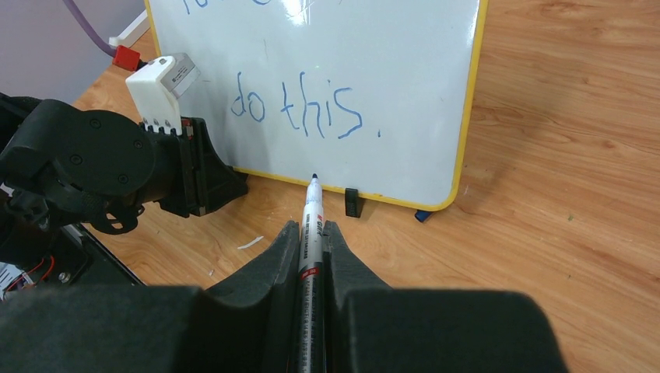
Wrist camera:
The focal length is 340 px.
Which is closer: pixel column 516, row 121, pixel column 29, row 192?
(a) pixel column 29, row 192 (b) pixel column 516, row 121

(a) pixel column 29, row 192

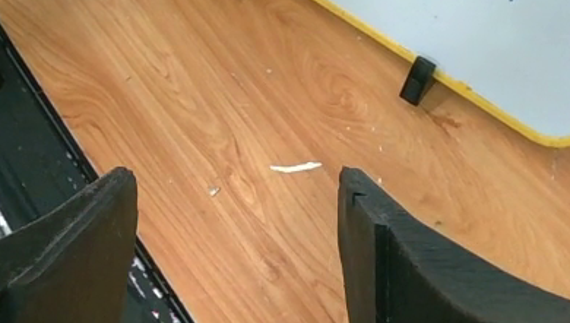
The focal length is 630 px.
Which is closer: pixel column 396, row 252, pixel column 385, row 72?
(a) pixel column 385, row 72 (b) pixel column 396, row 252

(b) pixel column 396, row 252

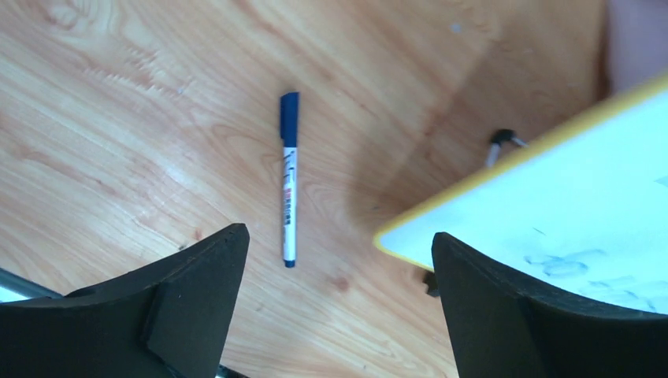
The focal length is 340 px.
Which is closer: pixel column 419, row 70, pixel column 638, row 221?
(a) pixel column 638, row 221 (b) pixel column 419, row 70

(a) pixel column 638, row 221

